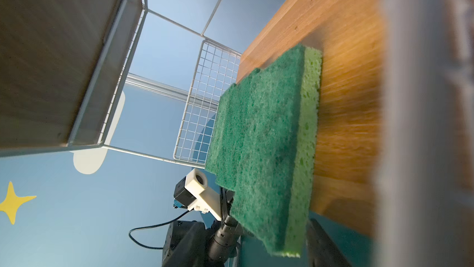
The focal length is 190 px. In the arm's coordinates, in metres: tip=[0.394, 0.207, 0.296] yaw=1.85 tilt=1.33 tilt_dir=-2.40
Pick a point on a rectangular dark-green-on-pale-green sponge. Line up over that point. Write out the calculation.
Rectangular dark-green-on-pale-green sponge: at (254, 103)
Where the gripper would land: (283, 235)
Error right in the picture ≈ -0.033 m
Error up in the picture ≈ 0.113 m
Picture right, in the arm's axes = (cos(yaw), sin(yaw)) = (cos(1.85), sin(1.85)) = (-0.276, 0.961)
Picture up, in the arm's axes = (-sin(yaw), cos(yaw)) = (-0.961, -0.276)
Move = error right × picture right + error up × picture up = -0.033 × (-0.276, 0.961) + 0.113 × (-0.961, -0.276) = (-0.099, -0.063) m
Target = tip + move = (0.394, 0.207) + (-0.099, -0.063) = (0.295, 0.144) m
Length of the move = √((-0.099)² + (-0.063)²) = 0.117 m
Lined up before the move (within 0.02 m)? 0.117 ≥ 0.02, so no
